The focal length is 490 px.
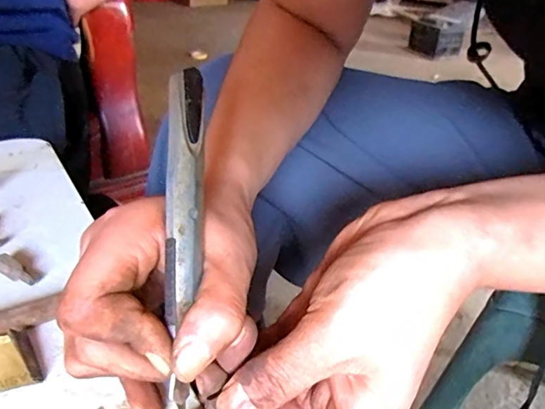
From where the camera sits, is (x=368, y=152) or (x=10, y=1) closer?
(x=368, y=152)

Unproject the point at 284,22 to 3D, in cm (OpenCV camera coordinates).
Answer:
(0.8, -13.3, 35.5)

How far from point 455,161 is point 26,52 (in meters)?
0.541

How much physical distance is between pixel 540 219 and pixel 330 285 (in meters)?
0.095

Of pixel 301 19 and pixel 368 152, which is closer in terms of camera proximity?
pixel 301 19

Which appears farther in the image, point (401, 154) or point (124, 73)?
point (124, 73)

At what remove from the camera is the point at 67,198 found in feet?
1.123

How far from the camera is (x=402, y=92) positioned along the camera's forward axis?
1.541ft

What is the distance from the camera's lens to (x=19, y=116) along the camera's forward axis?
61.1 cm

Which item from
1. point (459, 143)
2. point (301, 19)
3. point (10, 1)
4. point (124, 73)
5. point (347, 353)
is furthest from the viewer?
point (124, 73)

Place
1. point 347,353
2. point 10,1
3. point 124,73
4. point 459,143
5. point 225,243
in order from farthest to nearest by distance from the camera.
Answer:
point 124,73, point 10,1, point 459,143, point 225,243, point 347,353

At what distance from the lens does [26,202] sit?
13.20 inches

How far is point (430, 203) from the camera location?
21.8 cm

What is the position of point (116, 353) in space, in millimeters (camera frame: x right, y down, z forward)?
(-60, 57, 182)

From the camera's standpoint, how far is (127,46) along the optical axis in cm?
81.5

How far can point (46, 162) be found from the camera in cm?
38.8

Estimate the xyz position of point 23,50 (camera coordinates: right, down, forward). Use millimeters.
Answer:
(-326, -201, 618)

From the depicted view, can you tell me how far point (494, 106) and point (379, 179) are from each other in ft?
0.408

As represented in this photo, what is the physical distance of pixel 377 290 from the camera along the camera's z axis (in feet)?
0.596

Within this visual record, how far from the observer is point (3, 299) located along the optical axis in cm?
25.1

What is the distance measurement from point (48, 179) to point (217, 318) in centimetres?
24.4

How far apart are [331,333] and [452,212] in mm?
71

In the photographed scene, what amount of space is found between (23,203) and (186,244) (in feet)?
0.637
